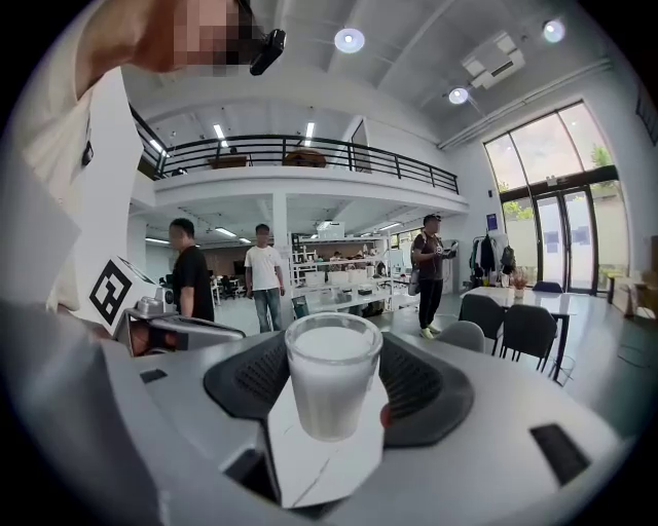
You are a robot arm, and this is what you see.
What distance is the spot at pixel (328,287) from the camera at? 2.7 m.
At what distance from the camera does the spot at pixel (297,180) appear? 2.5 m.
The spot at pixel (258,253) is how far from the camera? 2.1 m.
